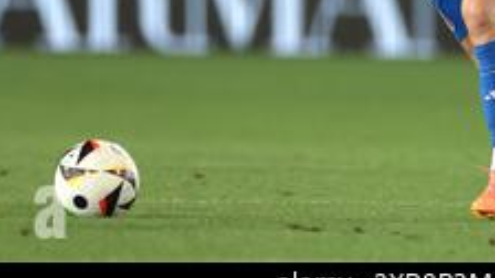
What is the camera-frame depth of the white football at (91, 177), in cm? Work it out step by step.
Opposite edges: (53, 177), (140, 177)
Real span across the line of sight ≈ 31.3 cm
Apparent span = 140 − 53 = 87 px
Focal length ≈ 2510 px
Depth = focal length × real span ÷ apparent span = 2510 × 31.3 ÷ 87 = 903.0 cm
